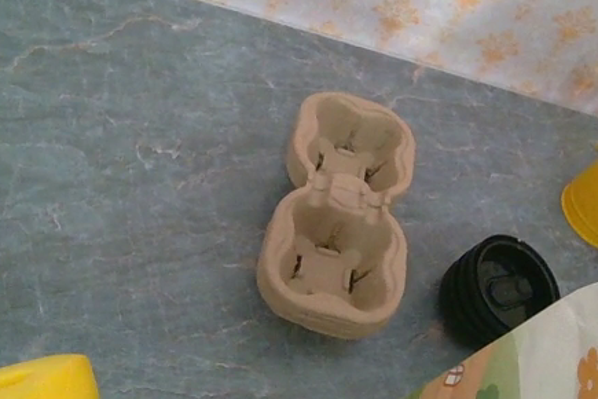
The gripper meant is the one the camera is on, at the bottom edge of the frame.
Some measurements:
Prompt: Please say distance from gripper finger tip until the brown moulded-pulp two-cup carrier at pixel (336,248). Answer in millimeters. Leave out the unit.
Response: 351

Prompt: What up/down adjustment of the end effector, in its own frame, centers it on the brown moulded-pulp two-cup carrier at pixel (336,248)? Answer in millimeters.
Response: down 171

